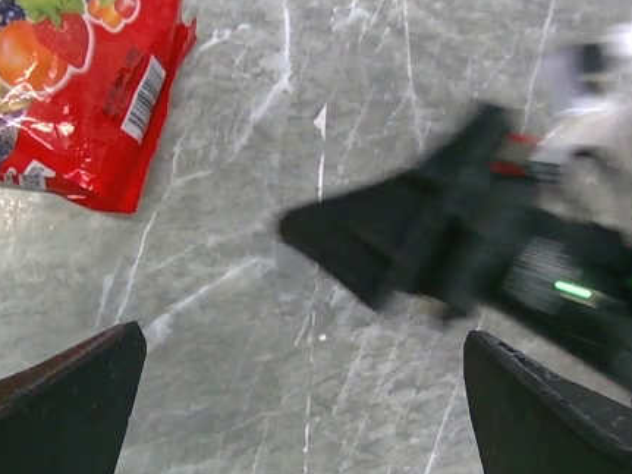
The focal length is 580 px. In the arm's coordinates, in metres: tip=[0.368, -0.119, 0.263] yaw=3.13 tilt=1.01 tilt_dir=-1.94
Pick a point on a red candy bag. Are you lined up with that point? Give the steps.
Red candy bag: pixel (24, 43)
Spot straight below the gripper: (125, 308)
Gap right in the picture ~ -0.064 m
Gap up in the picture ~ 0.132 m
Picture right, in the arm's axes = (cos(yaw), sin(yaw)) = (cos(3.13), sin(3.13)) = (-1.000, 0.012)
Picture up, in the arm's axes = (-sin(yaw), cos(yaw)) = (-0.012, -1.000)
Move = gap right * picture right + gap up * picture up = -0.064 * (-1.000, 0.012) + 0.132 * (-0.012, -1.000) = (0.062, -0.133) m
Target = tip + move = (0.368, -0.119) + (0.062, -0.133) = (0.430, -0.252) m
Distance to move = sqrt(0.062**2 + (-0.133)**2) = 0.147 m
Lined up (within 0.02 m)? 0.147 >= 0.02, so no
